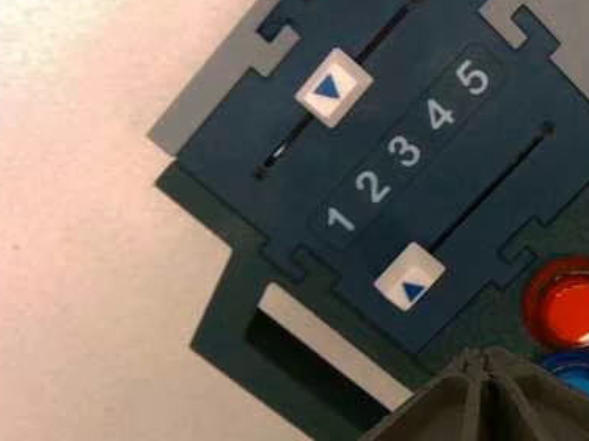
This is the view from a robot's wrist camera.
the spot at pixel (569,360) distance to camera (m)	0.217
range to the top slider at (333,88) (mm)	205
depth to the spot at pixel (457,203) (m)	0.209
